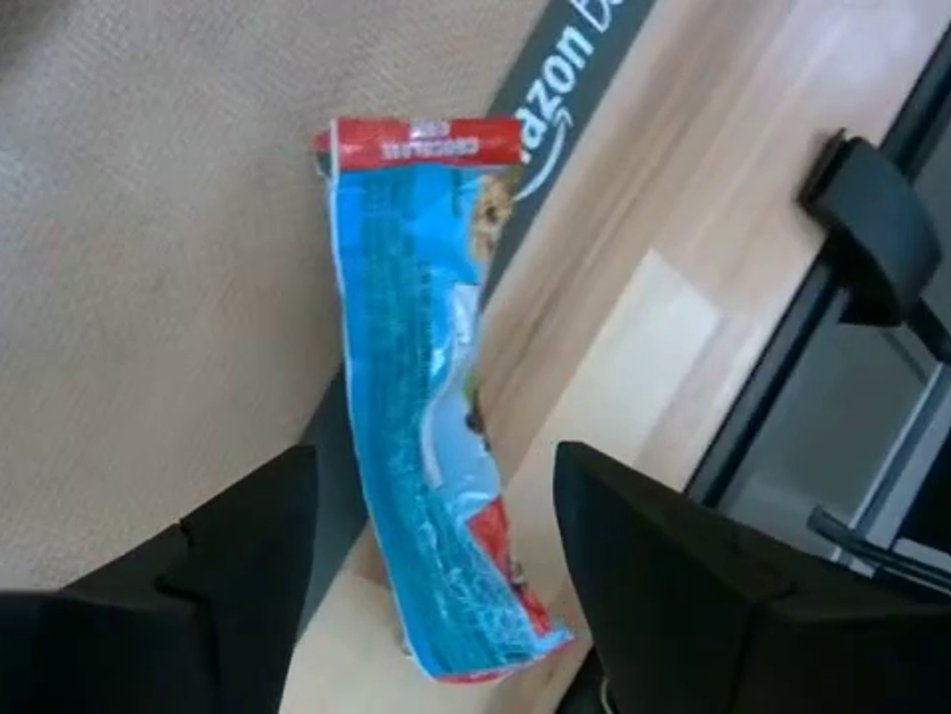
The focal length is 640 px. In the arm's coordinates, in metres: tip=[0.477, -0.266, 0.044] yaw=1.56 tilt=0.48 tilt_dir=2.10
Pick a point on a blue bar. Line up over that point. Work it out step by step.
Blue bar: pixel (426, 397)
Going straight down, the gripper lands at: (392, 449)
Error right in the picture: about 0.006 m
Error up in the picture: about 0.011 m
Picture right, in the arm's axes = (cos(yaw), sin(yaw)) = (cos(1.56), sin(1.56)) = (0.011, 1.000)
Picture up, in the arm's axes = (-sin(yaw), cos(yaw)) = (-1.000, 0.011)
Move = error right * picture right + error up * picture up = 0.006 * (0.011, 1.000) + 0.011 * (-1.000, 0.011) = (-0.011, 0.006) m
New position = tip + move = (0.477, -0.266) + (-0.011, 0.006) = (0.466, -0.260) m
Length of the move = sqrt((-0.011)^2 + 0.006^2) = 0.013 m
Lined up already (within 0.02 m)? 0.013 < 0.02, so yes
